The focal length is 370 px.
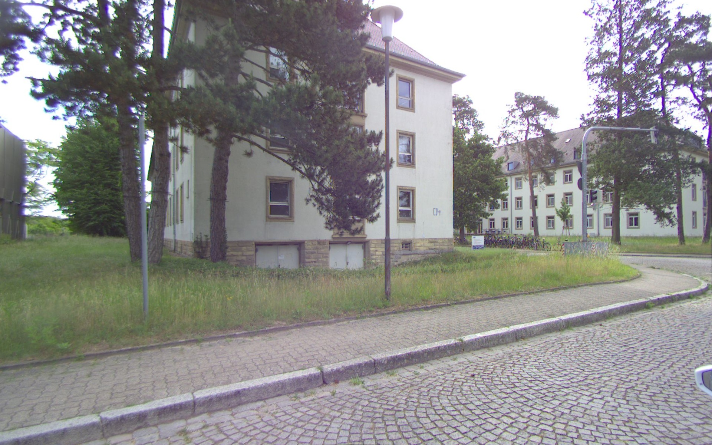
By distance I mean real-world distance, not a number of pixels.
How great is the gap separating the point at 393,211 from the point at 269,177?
8077 mm

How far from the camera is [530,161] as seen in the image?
171ft

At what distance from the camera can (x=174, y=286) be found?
6.65 m

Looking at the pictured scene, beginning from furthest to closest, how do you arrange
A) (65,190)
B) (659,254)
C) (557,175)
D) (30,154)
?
(30,154)
(557,175)
(65,190)
(659,254)

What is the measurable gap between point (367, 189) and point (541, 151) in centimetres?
4688

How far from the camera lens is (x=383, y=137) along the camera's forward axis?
6959 mm

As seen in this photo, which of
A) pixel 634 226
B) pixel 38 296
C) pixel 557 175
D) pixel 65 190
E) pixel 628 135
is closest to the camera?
pixel 38 296

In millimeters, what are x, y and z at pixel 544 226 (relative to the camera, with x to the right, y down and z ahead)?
(31338, 170, 61731)

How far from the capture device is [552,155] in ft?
164

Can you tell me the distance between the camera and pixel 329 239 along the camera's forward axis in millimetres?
21067

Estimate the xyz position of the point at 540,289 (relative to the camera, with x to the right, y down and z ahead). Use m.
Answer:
(4.27, 1.44, 8.57)

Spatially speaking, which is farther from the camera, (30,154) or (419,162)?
(30,154)

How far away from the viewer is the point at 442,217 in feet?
83.0

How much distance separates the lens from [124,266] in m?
9.77

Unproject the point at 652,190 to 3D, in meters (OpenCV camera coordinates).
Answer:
(20.34, -2.31, 25.27)

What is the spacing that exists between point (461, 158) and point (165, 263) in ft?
108

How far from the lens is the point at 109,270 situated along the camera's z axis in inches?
391

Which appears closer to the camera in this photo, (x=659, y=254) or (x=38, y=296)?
(x=38, y=296)

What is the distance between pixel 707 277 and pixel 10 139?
48.5 m

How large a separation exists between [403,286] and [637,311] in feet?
15.1

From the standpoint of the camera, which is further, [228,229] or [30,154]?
[30,154]

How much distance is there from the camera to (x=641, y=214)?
1960 inches

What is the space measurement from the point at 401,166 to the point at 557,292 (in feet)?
53.0
